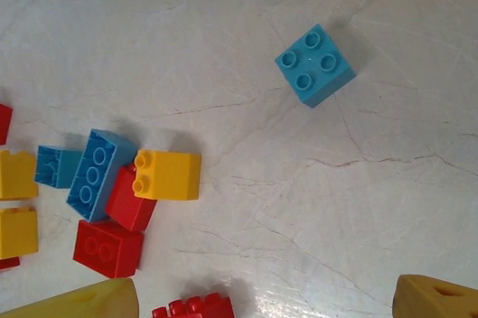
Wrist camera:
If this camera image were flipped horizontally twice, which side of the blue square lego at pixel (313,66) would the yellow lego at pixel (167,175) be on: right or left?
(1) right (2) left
2
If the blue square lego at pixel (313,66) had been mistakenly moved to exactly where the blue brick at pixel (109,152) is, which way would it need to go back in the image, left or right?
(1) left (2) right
2
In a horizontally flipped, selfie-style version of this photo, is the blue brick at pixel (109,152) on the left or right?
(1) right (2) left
1
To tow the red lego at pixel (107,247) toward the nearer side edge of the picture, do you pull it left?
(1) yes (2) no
1
